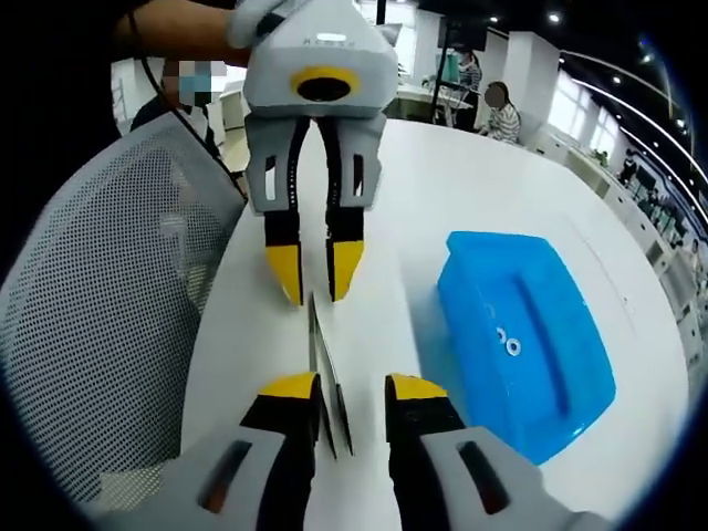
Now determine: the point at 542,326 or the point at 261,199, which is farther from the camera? the point at 542,326
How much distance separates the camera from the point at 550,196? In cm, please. 37.6 centimetres
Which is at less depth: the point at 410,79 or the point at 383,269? the point at 383,269
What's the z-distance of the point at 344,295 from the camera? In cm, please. 16.8 centimetres
